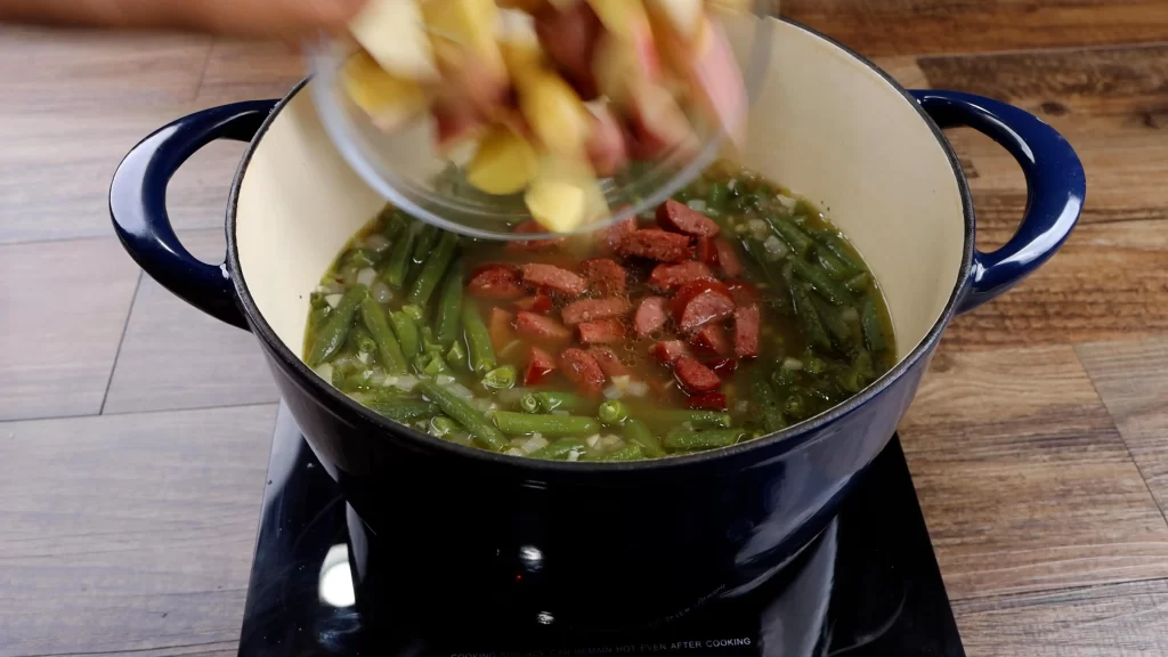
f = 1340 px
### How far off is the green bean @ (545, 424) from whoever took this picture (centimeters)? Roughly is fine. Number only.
50

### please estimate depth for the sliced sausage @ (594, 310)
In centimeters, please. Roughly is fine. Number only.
54

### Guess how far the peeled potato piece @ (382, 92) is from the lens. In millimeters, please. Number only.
426

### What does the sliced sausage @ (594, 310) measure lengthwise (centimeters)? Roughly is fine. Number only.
3

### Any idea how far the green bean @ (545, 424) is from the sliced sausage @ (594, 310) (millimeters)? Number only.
60

